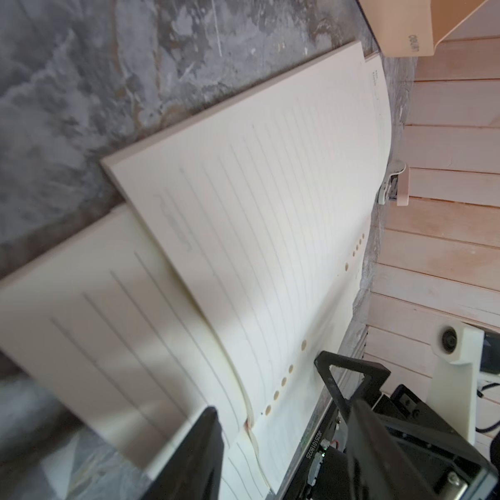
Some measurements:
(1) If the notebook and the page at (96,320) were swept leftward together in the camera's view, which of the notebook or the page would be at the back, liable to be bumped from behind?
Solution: the notebook
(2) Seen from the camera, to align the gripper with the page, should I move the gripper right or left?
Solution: left
